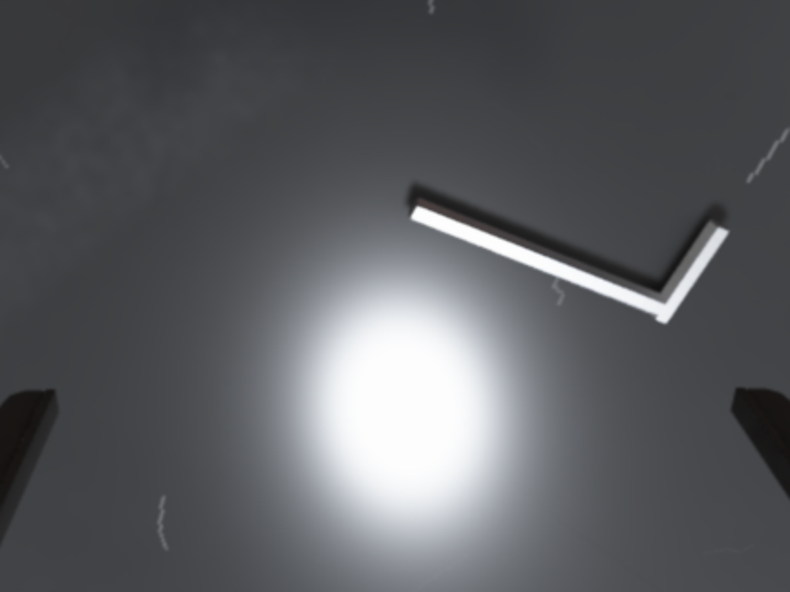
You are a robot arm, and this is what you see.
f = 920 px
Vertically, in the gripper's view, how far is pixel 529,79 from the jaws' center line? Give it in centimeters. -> Up by 2.7 cm
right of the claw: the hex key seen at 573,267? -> Yes
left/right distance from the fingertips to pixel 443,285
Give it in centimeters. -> Right by 1.7 cm
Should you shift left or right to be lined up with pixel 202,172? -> Left
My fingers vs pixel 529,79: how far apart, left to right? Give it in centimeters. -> Right by 3.2 cm
